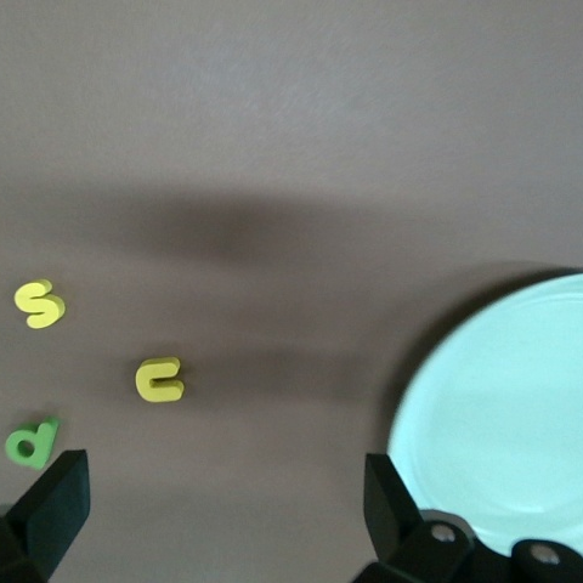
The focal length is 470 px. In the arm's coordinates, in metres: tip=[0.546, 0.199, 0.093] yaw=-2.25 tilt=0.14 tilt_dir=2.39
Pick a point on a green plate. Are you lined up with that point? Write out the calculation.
Green plate: pixel (539, 414)
Going straight down, the gripper lands at: (242, 354)
Offset right in the picture ≈ 0.171 m
Offset up in the picture ≈ -0.037 m
Picture right, in the arm's axes = (cos(yaw), sin(yaw)) = (cos(-2.25), sin(-2.25)) = (-0.628, -0.778)
Picture up, in the arm's axes = (-sin(yaw), cos(yaw)) = (0.778, -0.628)
Move = offset right · picture right + offset up · picture up = 0.171 · (-0.628, -0.778) + (-0.037) · (0.778, -0.628) = (-0.136, -0.110) m
Goal = tip + move = (0.546, 0.199) + (-0.136, -0.110) = (0.410, 0.089) m
Length of the move = √((-0.136)² + (-0.110)²) = 0.175 m
Lined up (within 0.02 m)? 0.175 ≥ 0.02, so no
